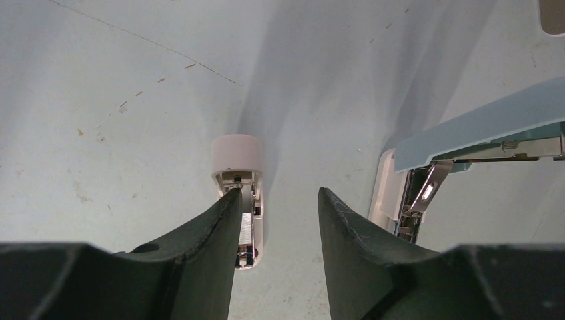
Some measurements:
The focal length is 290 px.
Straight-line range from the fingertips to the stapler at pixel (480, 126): 9.5 centimeters.
